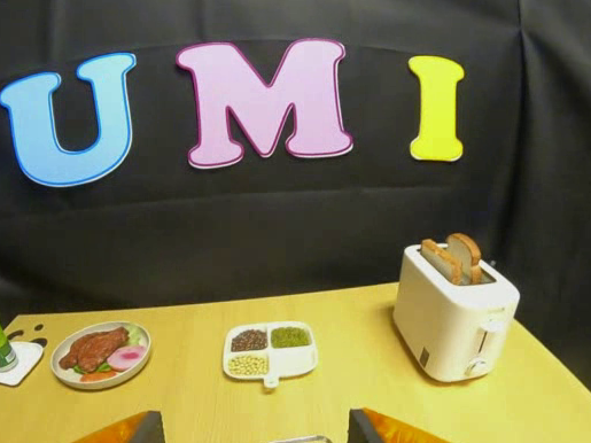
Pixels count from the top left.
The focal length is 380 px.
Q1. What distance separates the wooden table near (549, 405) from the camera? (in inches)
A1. 15.3 in

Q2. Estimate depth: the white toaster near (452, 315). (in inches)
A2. 17.6 in

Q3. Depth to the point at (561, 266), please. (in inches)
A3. 32.2 in

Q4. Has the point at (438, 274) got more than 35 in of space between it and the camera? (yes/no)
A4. no

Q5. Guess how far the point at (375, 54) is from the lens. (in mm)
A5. 725 mm

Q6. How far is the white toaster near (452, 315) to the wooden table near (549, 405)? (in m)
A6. 0.236 m

